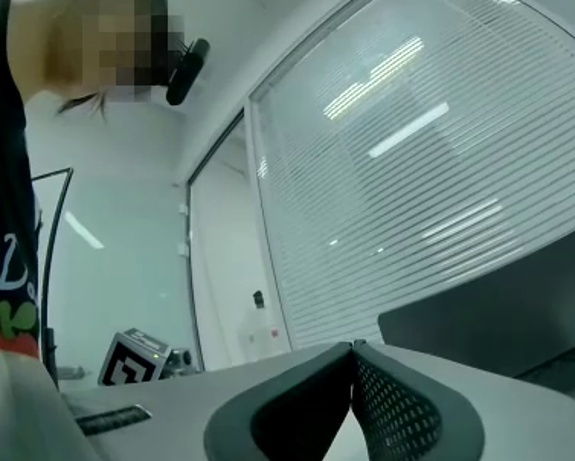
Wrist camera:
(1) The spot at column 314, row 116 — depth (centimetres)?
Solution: around 86.9 cm
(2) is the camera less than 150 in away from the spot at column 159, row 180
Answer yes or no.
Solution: yes
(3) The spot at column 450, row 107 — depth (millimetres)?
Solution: around 466 mm
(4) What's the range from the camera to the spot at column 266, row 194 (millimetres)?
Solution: around 1006 mm
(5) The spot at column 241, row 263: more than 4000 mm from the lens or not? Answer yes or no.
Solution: no
